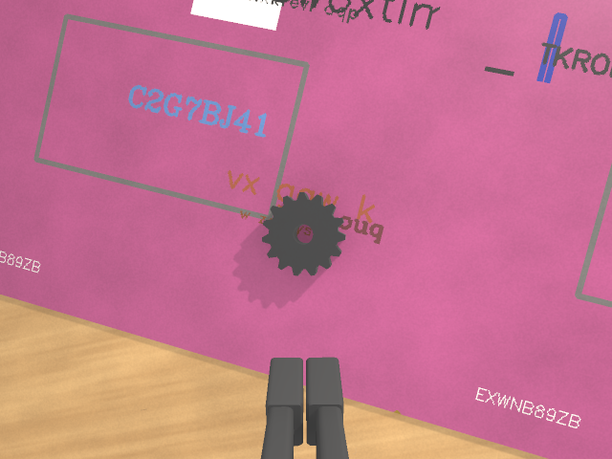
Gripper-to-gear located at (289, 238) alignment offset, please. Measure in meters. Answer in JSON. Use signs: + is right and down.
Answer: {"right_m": -0.005, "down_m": -0.019}
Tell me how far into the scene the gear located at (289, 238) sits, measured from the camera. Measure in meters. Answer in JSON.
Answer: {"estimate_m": 0.131}
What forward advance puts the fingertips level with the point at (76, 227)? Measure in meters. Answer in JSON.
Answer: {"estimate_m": 0.062}
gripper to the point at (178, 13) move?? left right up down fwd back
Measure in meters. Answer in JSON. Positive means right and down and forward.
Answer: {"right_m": -0.047, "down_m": -0.091, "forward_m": 0.088}
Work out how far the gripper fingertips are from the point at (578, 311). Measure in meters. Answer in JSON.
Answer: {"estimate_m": 0.096}
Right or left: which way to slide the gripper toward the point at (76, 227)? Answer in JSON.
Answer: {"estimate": "left"}
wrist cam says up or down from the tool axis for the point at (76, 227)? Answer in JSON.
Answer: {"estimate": "up"}
